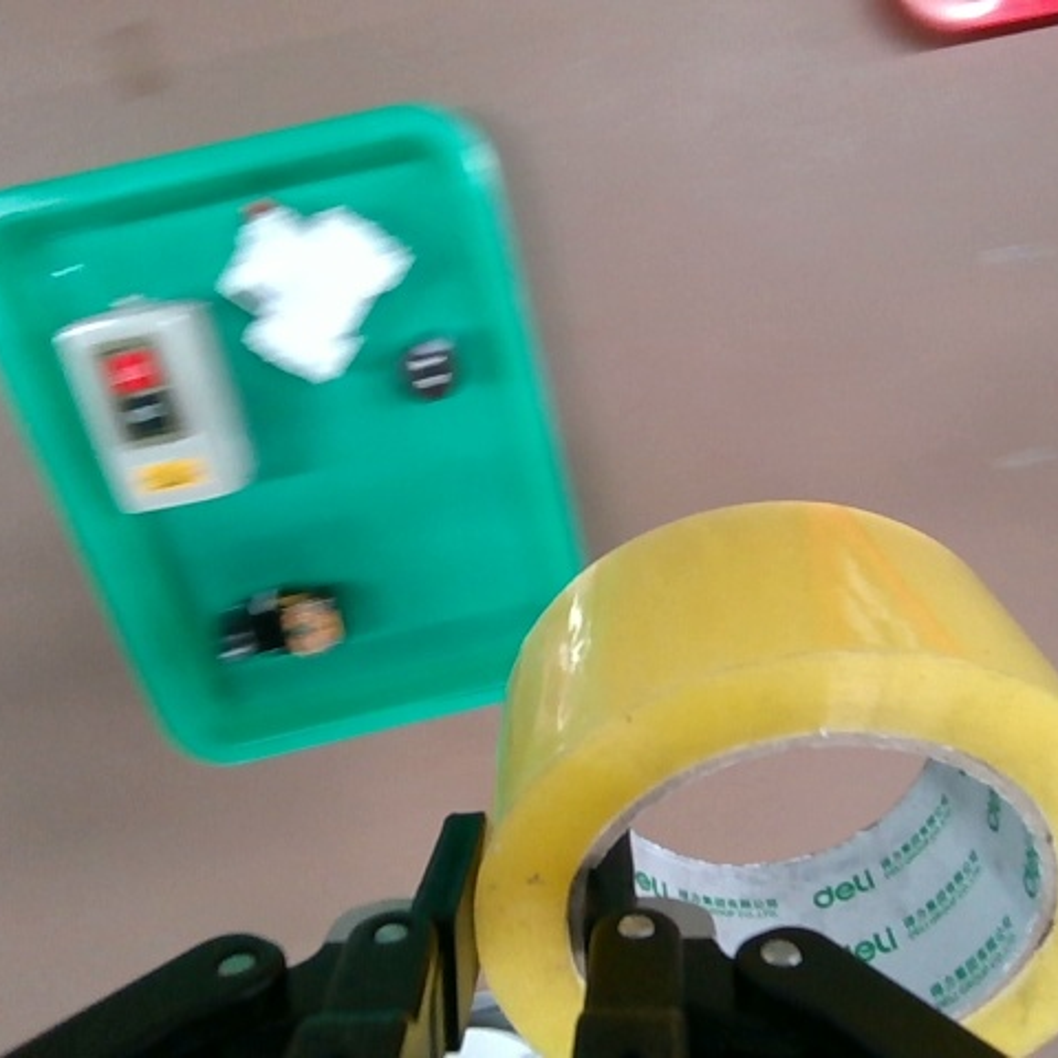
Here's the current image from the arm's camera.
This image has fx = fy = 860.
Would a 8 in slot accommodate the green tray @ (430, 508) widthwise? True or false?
false

